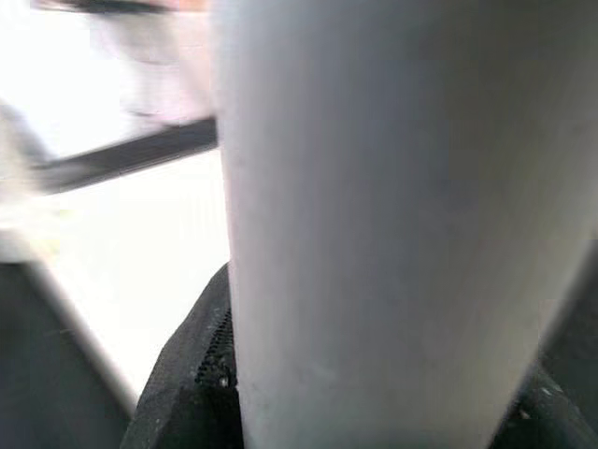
In this photo, of the surface at 64,271 and the surface at 562,416, the more distant one is the surface at 64,271.
The distance between the lens and the surface at 275,403 is 2 inches.
The range from the camera to the surface at 543,225 is 2 inches.
The distance of the surface at 543,225 from the surface at 64,271 is about 12 inches.
